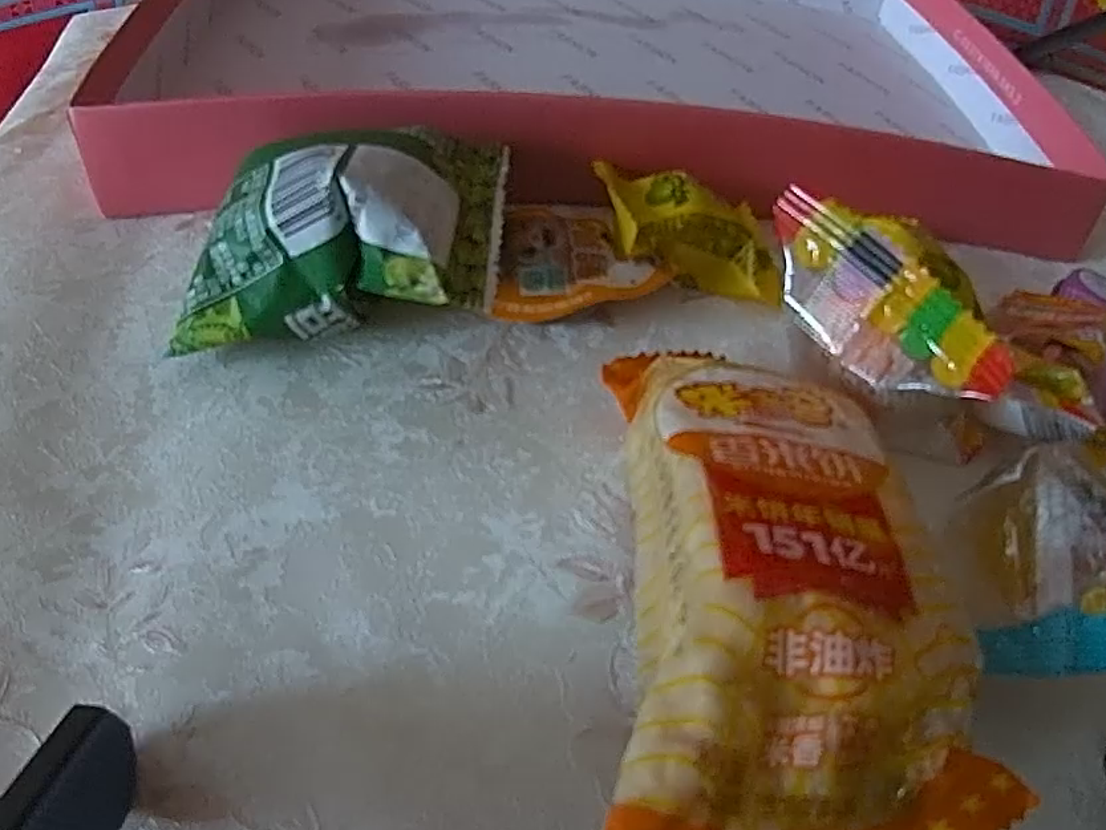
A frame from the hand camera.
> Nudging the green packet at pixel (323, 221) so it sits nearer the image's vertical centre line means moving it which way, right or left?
right
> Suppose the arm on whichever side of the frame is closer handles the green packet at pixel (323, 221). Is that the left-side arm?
yes
